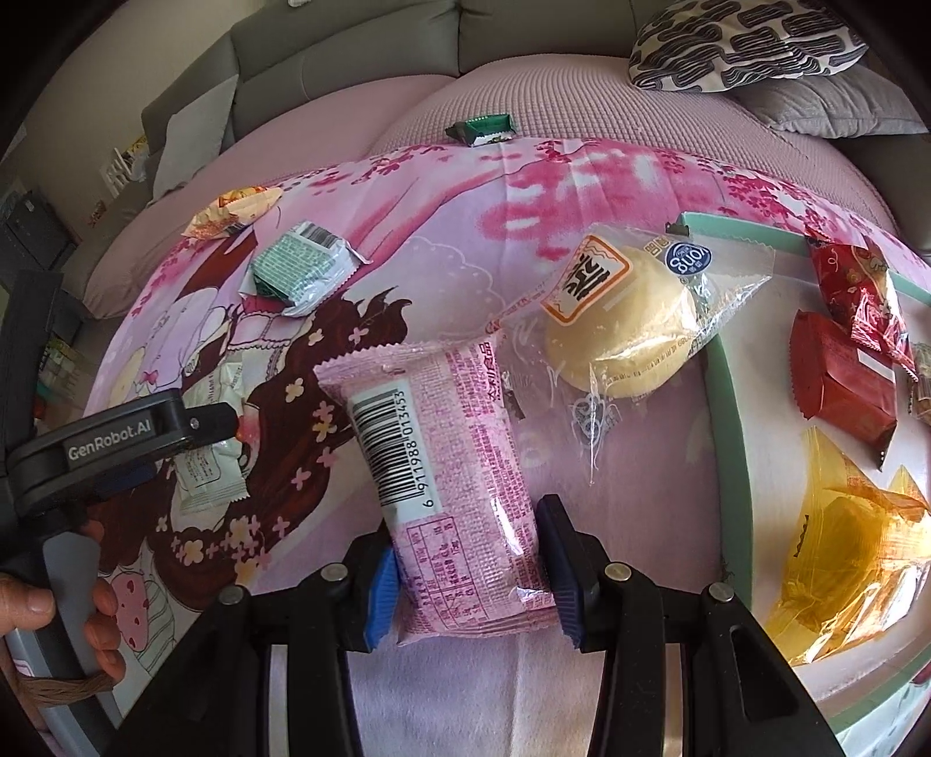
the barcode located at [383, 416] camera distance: 4 inches
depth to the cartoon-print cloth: 8 inches
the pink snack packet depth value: 4 inches
